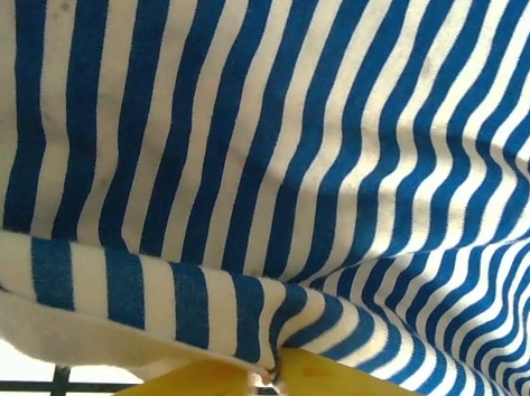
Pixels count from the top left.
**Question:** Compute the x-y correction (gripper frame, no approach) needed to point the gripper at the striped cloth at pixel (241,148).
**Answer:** left 0.6 cm and up 4.0 cm

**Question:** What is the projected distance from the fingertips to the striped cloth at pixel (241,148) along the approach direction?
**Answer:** 2.5 cm

